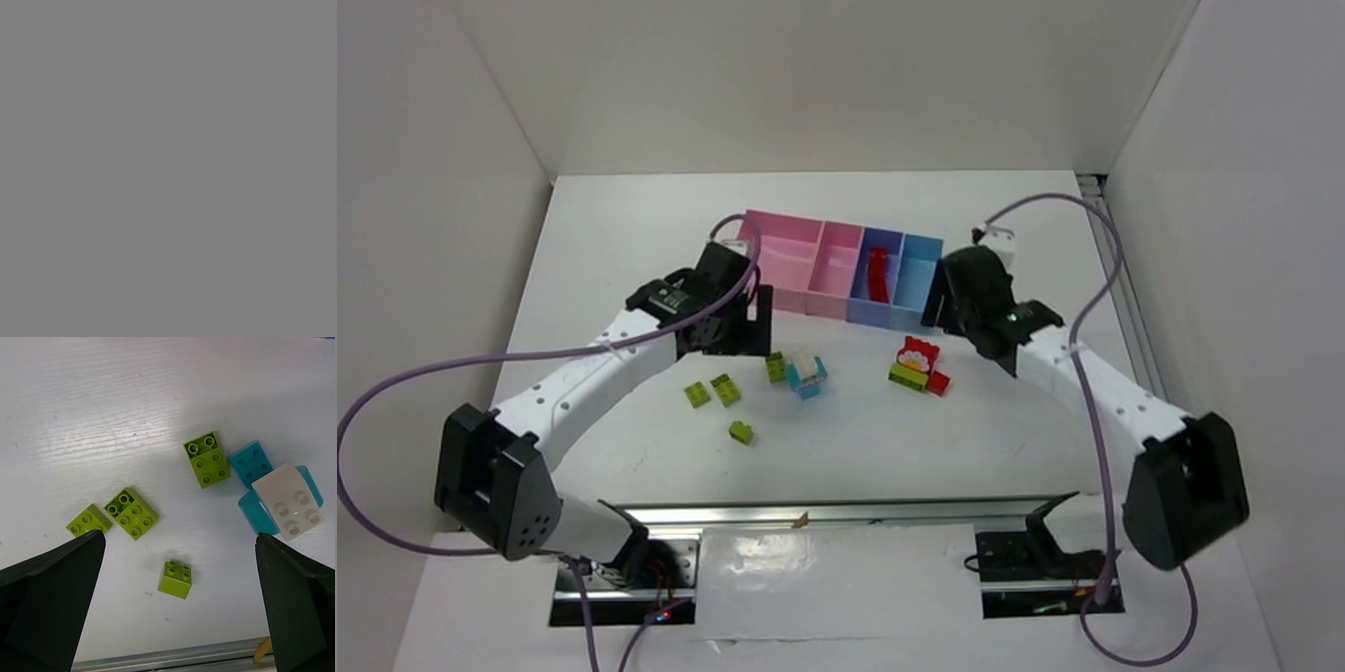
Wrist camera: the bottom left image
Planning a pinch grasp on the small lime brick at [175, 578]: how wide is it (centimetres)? 3.2
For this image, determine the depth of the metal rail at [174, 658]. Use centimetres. 34.7
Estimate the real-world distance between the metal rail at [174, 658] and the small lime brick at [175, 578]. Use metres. 0.139
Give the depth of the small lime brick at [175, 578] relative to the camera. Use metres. 0.279
